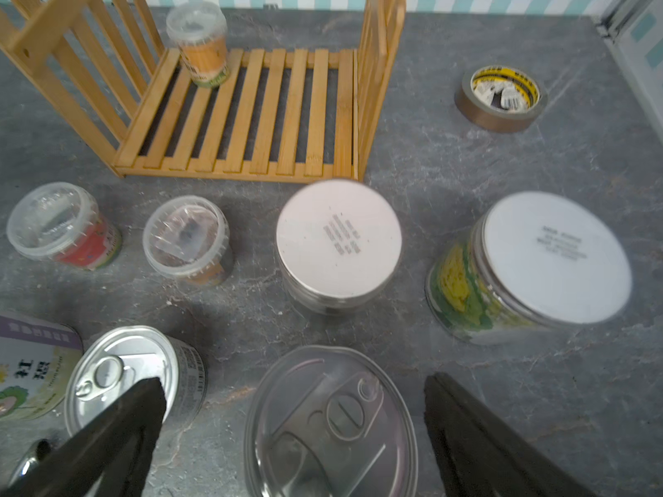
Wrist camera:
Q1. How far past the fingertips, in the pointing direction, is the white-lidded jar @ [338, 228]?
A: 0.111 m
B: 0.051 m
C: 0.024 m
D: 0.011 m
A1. A

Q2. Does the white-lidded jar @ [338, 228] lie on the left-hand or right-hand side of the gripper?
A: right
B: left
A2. A

